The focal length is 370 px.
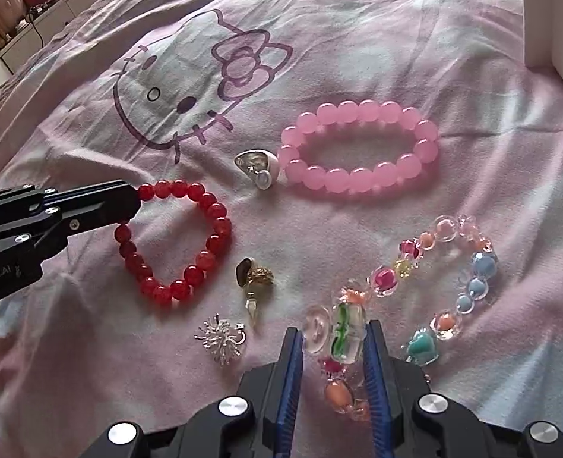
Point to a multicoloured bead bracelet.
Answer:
(454,288)

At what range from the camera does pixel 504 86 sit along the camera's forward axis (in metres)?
0.17

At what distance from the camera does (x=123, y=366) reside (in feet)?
0.50

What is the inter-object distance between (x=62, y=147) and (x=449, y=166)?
28.1 centimetres

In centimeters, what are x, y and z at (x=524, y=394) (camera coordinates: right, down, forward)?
(7.8, 5.5, 9.1)

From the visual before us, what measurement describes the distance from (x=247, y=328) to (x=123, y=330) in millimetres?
67

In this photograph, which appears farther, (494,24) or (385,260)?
(494,24)

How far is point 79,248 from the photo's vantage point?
202 millimetres

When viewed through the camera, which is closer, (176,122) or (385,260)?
(385,260)

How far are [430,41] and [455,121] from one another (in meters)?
0.08

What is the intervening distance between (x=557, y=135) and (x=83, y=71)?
0.41 metres

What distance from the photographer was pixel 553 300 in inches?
4.06

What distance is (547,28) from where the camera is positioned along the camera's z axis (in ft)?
0.48

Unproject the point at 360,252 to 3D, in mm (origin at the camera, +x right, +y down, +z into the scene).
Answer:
(32, 10, 148)

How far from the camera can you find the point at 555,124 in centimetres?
14.2

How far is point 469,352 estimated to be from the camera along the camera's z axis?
0.356 ft

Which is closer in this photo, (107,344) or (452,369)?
(452,369)

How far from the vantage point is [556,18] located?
5.23 inches
